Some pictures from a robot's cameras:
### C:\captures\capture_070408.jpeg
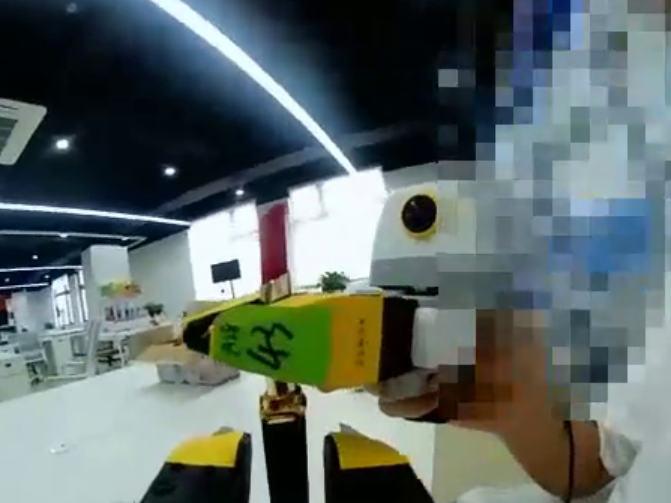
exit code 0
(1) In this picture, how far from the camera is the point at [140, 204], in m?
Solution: Approximately 4.69 m
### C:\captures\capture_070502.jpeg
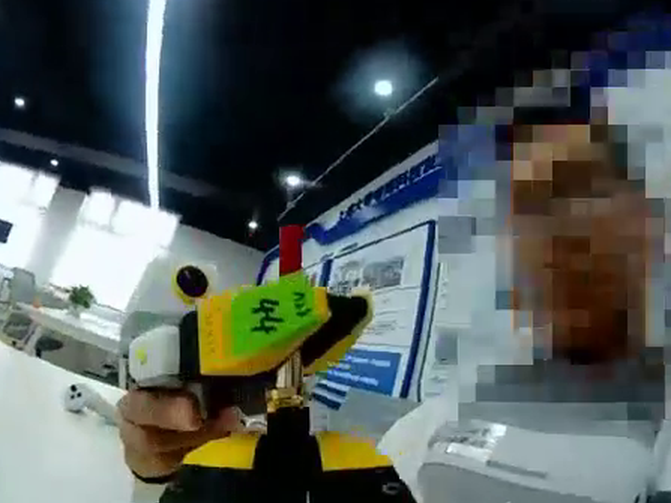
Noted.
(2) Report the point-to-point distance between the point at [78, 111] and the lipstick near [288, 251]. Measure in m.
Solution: Approximately 4.19 m
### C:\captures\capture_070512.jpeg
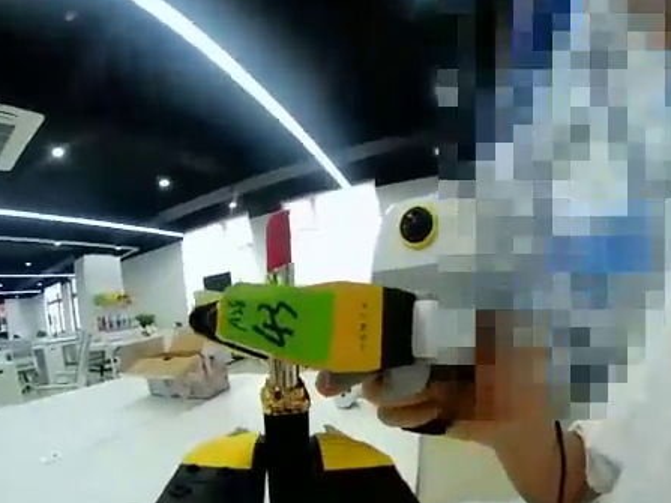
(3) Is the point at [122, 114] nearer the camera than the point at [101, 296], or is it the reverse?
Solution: The point at [122, 114]
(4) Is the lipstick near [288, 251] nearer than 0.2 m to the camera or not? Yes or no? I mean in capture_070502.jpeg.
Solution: Yes
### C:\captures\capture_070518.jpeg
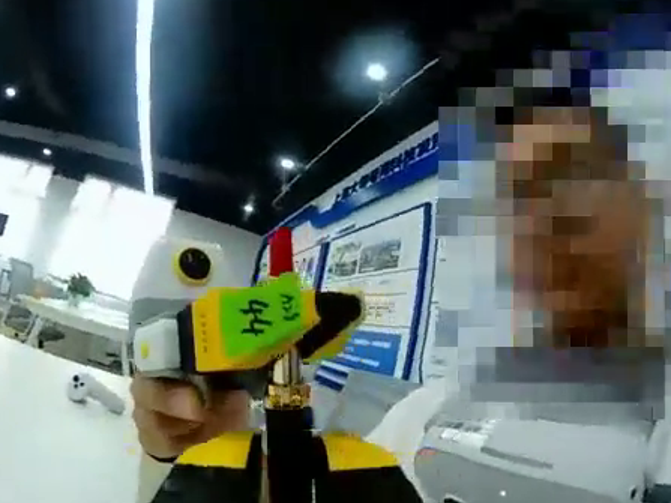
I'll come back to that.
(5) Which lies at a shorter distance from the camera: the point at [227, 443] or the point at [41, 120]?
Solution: The point at [227, 443]
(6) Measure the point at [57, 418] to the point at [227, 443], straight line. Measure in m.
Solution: Approximately 0.50 m
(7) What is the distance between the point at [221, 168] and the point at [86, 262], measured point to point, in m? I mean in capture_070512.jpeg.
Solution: Approximately 2.63 m
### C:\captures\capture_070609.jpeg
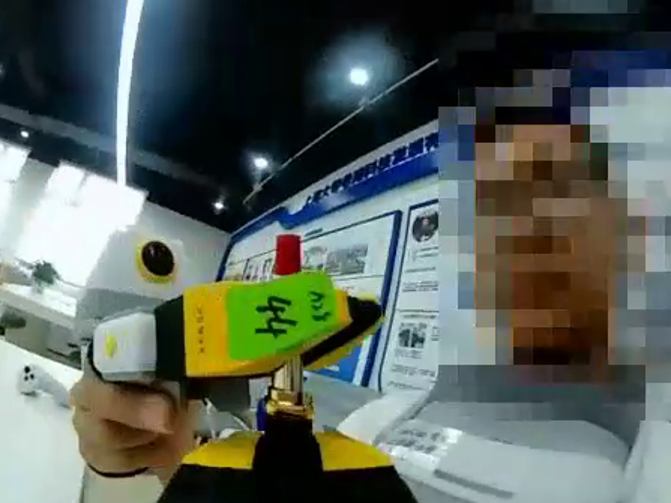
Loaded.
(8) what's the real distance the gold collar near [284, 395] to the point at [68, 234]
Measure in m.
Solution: Approximately 4.89 m
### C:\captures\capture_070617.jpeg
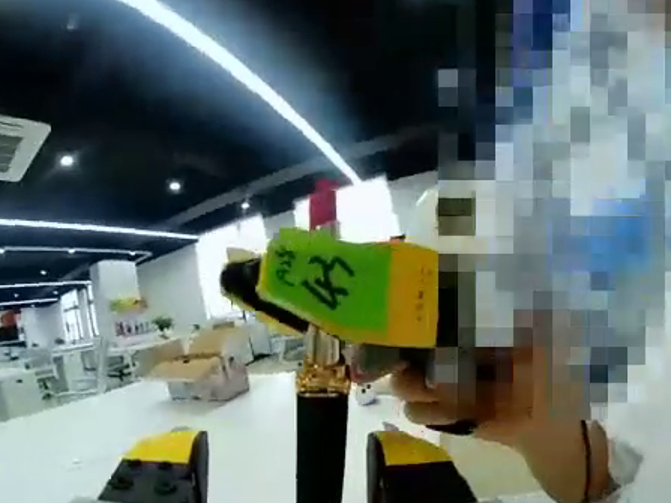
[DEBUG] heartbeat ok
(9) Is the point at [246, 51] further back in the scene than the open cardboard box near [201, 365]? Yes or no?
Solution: Yes
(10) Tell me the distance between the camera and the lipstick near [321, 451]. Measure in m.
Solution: Approximately 0.09 m
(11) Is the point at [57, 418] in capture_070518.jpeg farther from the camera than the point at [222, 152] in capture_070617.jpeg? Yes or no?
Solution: No
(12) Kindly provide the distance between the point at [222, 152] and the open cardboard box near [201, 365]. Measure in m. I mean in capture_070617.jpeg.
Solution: Approximately 3.34 m
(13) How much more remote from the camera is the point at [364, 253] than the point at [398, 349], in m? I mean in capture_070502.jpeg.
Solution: Approximately 0.88 m
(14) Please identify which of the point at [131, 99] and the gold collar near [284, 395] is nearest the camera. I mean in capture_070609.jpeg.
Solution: The gold collar near [284, 395]
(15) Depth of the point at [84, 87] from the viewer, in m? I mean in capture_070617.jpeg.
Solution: Approximately 1.68 m
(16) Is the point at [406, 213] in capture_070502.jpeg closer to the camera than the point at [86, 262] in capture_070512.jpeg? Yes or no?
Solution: Yes
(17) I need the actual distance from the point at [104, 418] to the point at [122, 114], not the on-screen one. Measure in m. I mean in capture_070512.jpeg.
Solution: Approximately 2.82 m
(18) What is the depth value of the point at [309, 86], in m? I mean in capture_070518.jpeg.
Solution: Approximately 2.41 m
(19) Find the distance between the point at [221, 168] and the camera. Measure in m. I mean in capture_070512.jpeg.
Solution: Approximately 3.95 m
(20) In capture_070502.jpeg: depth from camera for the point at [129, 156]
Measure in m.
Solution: Approximately 3.48 m
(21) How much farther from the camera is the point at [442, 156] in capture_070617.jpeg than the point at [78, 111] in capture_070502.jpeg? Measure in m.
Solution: 2.00 m
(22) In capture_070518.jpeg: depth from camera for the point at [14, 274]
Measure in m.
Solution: Approximately 1.51 m
